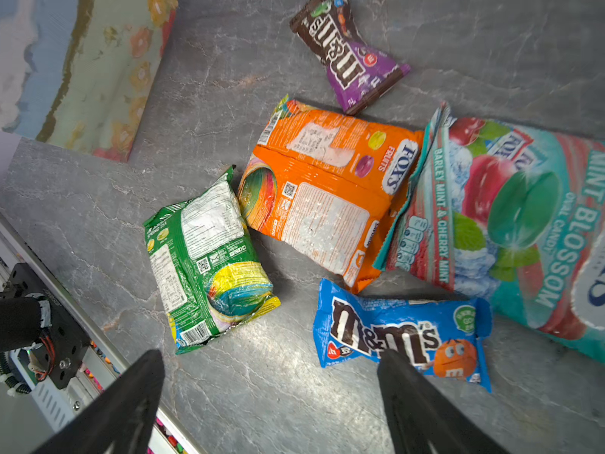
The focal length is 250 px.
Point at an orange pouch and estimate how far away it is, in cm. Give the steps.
Position in the image: (330, 163)
Edge pixels: (248, 165), (387, 211)
Apparent size = sqrt((387 - 248)**2 + (211 - 165)**2) = 146 px
Real size ~ 13.1 cm
Depth = focal length * real size / apparent size = 250 * 13.1 / 146 = 22.4 cm
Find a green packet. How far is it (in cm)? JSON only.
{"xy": [214, 284], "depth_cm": 23.5}
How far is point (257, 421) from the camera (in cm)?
23.6
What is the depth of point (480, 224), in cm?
16.8
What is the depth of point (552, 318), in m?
0.16
